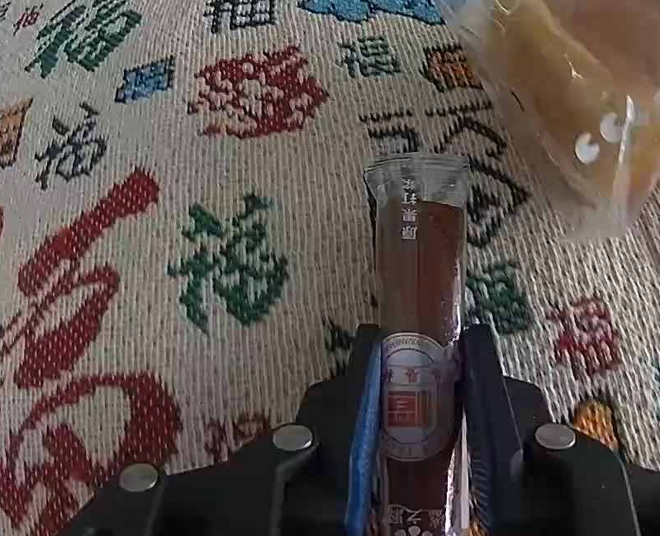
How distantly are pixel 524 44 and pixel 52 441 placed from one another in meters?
0.172

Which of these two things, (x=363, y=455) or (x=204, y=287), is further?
(x=204, y=287)

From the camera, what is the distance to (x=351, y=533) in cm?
7.0

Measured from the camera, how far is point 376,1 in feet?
0.602

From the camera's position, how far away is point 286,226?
0.147 m

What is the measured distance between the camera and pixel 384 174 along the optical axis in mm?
144

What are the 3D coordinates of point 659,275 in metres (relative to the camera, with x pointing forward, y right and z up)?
(0.129, 0.097, -0.004)

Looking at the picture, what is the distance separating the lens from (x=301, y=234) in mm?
145

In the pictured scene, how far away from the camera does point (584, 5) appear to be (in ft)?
0.358

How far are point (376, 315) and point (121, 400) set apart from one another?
0.247 feet

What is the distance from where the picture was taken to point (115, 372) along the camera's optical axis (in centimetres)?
13.4

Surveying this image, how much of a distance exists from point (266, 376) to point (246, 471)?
55 millimetres

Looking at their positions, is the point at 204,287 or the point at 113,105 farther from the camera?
the point at 113,105

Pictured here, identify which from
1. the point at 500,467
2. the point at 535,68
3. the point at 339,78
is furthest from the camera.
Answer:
the point at 339,78

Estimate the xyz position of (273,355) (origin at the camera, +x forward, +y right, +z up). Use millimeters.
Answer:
(133, -15, -23)

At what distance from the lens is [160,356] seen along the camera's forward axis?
13.5 cm

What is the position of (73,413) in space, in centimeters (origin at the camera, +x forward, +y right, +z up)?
(13.1, -7.6, -4.3)

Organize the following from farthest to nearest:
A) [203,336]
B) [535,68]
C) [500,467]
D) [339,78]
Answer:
[339,78] > [203,336] > [535,68] > [500,467]

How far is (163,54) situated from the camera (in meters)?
0.181

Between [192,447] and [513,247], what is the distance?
0.104 metres

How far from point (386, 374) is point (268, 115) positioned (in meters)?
0.097

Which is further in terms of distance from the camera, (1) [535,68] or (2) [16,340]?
(2) [16,340]

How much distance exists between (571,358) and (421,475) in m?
0.054
